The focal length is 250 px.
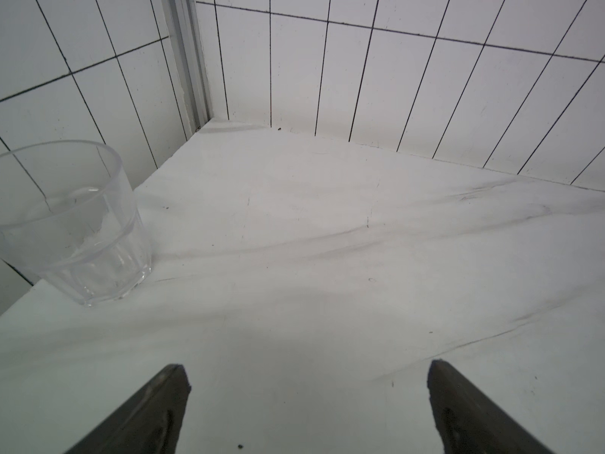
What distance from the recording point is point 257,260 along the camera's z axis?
22.4 cm

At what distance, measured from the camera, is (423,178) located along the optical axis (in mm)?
336

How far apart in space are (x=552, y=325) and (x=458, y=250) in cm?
8.5

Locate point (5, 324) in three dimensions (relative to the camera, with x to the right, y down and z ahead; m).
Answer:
(-0.202, 0.061, 0.167)

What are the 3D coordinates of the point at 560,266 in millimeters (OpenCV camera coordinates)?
(253, 36, 256)

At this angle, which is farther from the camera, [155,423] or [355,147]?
[355,147]

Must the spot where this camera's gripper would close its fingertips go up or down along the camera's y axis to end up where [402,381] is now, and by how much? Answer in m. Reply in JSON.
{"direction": "down", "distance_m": 0.045}

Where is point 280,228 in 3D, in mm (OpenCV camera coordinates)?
(-22, 1, 252)

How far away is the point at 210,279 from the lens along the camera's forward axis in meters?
0.207

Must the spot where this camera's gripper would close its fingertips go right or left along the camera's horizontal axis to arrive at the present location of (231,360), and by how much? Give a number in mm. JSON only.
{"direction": "left", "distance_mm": 45}

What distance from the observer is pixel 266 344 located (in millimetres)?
176

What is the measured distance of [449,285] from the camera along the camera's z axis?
0.743ft

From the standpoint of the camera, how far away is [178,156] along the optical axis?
0.318 m

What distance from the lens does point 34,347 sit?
0.160 meters

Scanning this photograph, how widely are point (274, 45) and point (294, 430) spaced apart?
15.77 inches

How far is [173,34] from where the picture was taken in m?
0.359

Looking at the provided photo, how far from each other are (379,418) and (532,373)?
4.78 inches

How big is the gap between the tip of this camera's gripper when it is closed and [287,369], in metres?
0.081

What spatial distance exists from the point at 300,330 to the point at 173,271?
0.374 ft

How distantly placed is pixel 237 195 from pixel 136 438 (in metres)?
0.235

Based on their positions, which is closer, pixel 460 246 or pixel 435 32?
pixel 460 246

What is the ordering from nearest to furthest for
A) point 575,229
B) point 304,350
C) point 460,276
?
point 304,350 < point 460,276 < point 575,229

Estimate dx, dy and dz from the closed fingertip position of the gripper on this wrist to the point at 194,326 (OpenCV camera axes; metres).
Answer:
(-0.075, 0.016, 0.084)

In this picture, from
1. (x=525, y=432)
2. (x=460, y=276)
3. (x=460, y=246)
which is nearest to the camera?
(x=525, y=432)

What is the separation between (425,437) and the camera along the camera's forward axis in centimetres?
15.0

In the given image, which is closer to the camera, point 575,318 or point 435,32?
point 575,318

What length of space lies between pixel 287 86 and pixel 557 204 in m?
0.384
